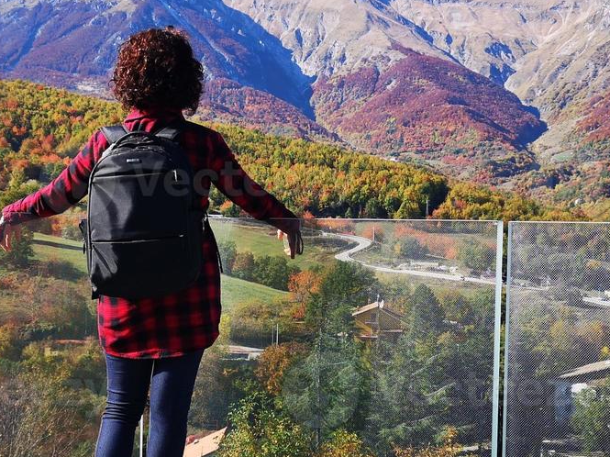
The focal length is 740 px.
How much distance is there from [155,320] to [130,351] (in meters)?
0.10

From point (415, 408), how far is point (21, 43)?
84434mm

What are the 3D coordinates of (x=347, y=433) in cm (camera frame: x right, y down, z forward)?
(12, 57, 206)

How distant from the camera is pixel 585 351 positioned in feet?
5.26

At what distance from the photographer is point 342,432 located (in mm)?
2068

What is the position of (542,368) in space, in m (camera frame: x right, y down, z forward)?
(0.54, 0.32, 1.67)

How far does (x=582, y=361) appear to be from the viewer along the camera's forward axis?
1.61 meters

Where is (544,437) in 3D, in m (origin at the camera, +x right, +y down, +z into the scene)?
(0.53, 0.46, 1.65)

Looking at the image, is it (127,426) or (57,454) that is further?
(57,454)

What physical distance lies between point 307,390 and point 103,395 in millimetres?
808

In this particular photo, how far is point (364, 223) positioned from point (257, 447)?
2.65ft

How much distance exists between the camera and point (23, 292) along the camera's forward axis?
7.73ft

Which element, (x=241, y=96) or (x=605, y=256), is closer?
(x=605, y=256)

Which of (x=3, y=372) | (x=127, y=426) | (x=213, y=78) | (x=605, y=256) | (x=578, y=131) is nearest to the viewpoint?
(x=605, y=256)

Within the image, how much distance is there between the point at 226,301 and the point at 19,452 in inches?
30.8

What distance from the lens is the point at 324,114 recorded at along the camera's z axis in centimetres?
7726

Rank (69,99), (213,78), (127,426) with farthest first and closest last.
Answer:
(213,78), (69,99), (127,426)

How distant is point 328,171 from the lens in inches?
1362

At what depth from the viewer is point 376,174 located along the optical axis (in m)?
35.7

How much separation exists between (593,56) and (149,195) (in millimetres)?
84268

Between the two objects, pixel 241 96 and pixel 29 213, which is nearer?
pixel 29 213

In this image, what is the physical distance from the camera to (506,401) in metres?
1.71

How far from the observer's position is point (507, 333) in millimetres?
1722
